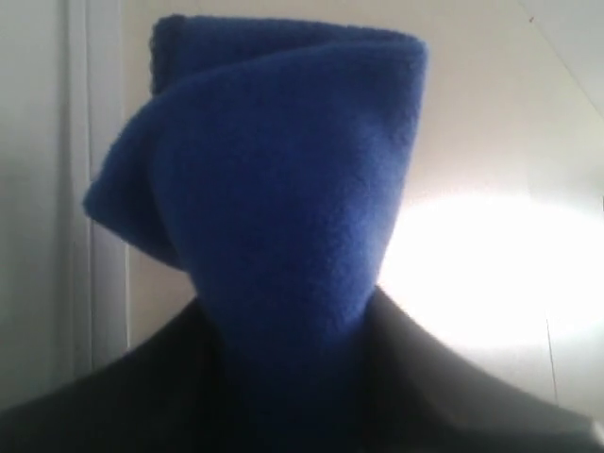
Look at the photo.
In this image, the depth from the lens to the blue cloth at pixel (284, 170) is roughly 81 millimeters.
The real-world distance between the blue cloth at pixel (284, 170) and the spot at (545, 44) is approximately 591 millimeters.
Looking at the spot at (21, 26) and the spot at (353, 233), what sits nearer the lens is the spot at (353, 233).
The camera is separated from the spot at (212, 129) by 81 millimeters.
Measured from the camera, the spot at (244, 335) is 88 millimeters away.
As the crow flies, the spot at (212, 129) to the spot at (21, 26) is 73 millimeters.
